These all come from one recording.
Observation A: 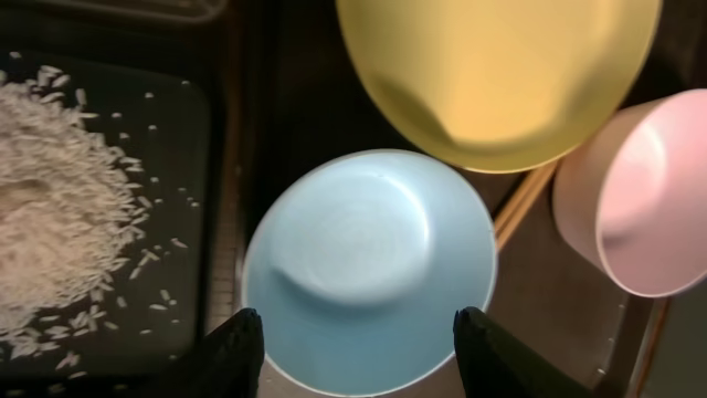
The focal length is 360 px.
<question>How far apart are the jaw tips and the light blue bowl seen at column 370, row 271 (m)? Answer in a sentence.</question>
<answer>Distance is 0.114 m.</answer>
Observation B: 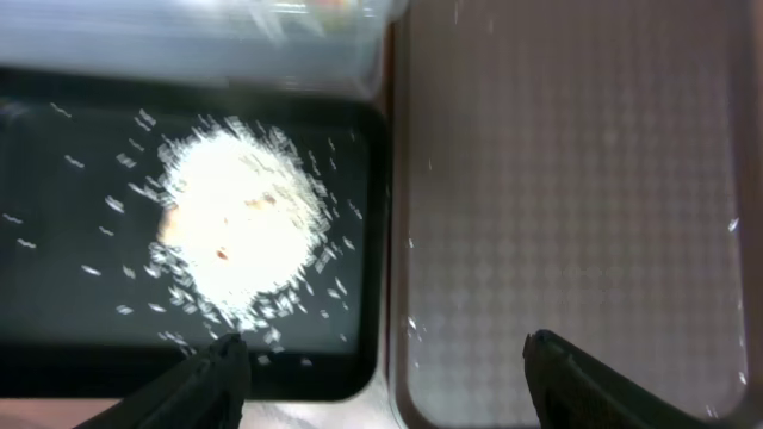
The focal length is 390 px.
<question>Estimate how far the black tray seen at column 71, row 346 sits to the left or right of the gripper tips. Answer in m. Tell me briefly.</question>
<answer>Approximately 0.202 m to the left.</answer>
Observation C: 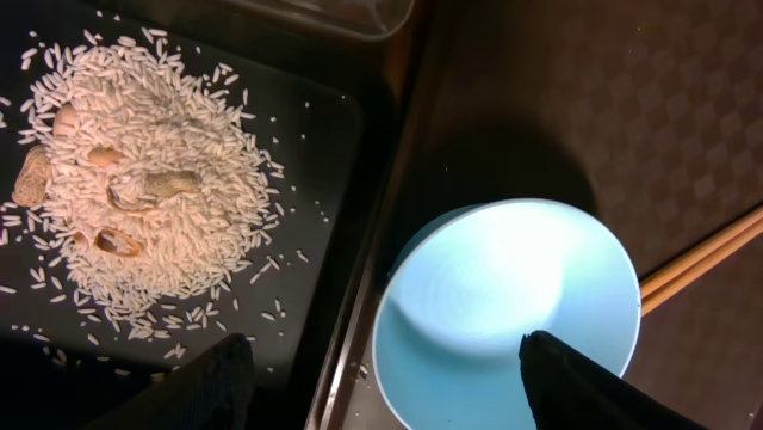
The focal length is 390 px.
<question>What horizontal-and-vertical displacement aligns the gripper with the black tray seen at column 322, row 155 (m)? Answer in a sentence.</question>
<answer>Go 0.029 m to the left and 0.017 m up.</answer>
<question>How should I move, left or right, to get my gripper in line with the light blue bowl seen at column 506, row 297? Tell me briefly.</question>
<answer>Right, as far as I can tell.</answer>
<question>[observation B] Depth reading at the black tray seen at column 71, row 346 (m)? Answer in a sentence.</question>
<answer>The camera is 0.248 m from the black tray seen at column 71, row 346.</answer>
